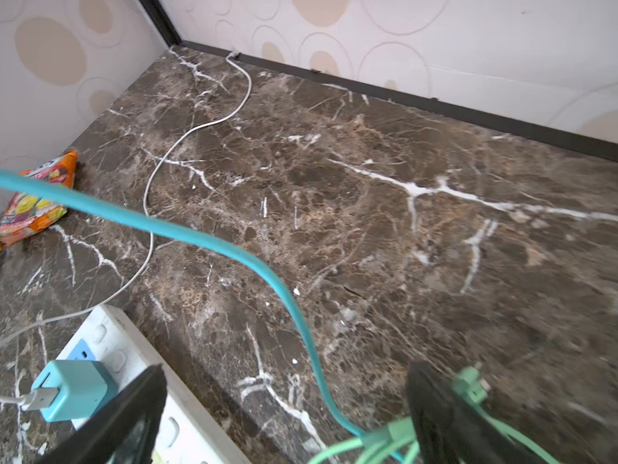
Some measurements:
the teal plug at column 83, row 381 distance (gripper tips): 21 centimeters
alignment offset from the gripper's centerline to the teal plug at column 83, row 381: left 16 centimeters, then down 11 centimeters
